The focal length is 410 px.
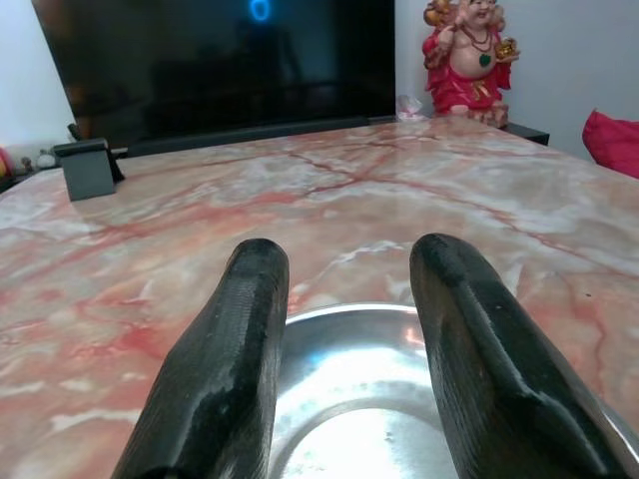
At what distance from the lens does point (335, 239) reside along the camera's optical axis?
1.288 ft

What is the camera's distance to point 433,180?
51.7 centimetres

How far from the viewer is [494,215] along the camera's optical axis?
411mm

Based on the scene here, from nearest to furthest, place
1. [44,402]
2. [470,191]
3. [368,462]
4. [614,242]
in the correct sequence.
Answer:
[368,462] → [44,402] → [614,242] → [470,191]

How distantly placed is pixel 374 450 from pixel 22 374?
23.7 centimetres

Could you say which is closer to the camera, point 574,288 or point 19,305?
point 574,288

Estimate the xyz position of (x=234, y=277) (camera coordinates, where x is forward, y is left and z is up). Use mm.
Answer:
(77, 17, -7)

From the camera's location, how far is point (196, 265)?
14.68 inches

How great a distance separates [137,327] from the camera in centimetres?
29.8

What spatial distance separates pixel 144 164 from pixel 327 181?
1.319 feet

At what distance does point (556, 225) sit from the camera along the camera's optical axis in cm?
37.9

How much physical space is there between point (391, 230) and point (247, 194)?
0.223 m

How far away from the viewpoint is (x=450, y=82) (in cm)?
133.1

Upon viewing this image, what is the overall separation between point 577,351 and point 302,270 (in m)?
0.204

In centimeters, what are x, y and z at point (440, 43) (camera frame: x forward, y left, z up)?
(125.7, -36.6, 61.4)

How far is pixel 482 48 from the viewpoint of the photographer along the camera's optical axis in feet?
4.209

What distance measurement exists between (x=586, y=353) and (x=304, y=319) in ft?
0.542

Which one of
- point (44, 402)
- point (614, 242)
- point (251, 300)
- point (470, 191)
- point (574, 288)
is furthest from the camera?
point (470, 191)

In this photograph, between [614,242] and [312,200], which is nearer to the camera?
[614,242]

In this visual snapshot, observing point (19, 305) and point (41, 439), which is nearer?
point (41, 439)

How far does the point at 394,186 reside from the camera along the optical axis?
0.511 metres

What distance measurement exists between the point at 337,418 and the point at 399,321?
0.210 ft

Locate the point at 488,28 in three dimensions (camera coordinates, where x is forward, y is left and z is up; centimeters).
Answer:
(129.6, -53.2, 68.3)
